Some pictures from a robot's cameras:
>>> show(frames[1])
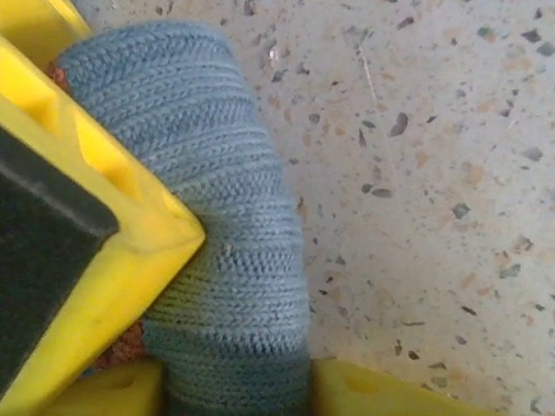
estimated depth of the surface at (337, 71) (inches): 3.5
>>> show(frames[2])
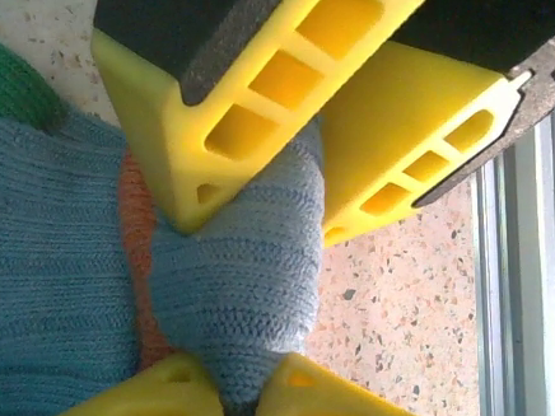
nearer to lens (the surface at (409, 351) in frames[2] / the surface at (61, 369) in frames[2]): surface at (61, 369) in frames[2]
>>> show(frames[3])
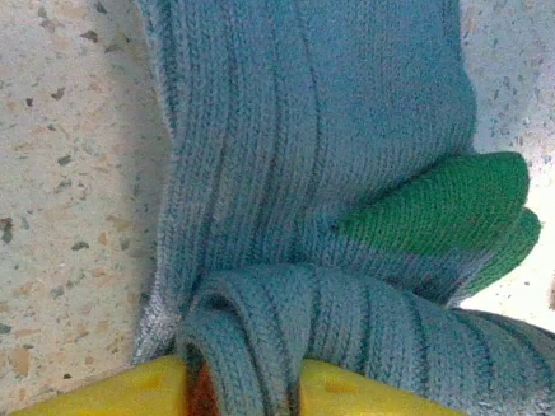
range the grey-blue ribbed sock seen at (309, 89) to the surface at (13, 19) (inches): 2.1
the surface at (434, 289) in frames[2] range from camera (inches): 7.4
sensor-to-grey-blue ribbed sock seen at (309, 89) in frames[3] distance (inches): 3.8
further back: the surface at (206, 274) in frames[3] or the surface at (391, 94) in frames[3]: surface at (391, 94) in frames[3]
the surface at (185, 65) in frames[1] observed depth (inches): 3.0
